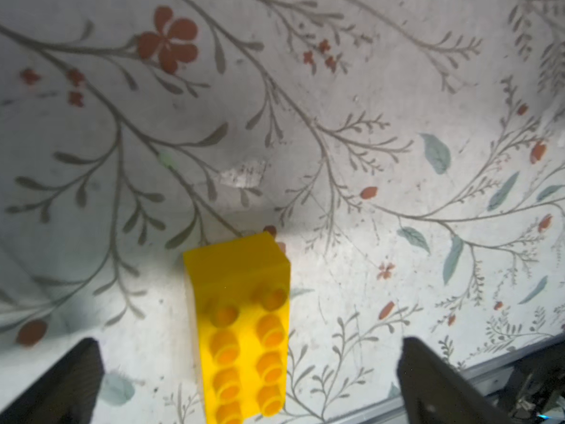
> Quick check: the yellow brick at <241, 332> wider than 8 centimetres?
no
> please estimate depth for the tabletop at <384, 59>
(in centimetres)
roughly 11.0 centimetres
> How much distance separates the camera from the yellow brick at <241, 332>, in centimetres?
roughly 10.1 centimetres
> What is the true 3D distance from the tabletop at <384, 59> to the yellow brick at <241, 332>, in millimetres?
roughly 97 millimetres
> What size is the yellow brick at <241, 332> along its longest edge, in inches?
roughly 2.5 inches
